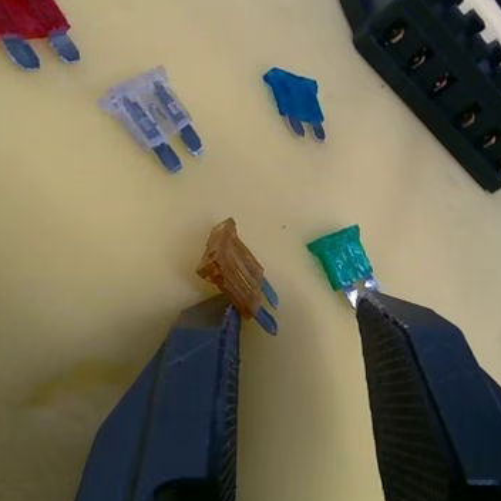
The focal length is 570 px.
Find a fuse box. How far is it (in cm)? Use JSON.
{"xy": [447, 67], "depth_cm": 22.1}
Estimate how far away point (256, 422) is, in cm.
9.5
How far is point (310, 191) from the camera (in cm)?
14.7
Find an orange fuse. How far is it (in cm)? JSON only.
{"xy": [238, 271], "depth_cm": 10.4}
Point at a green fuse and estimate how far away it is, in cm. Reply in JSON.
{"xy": [340, 259], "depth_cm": 13.2}
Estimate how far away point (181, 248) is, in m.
0.107
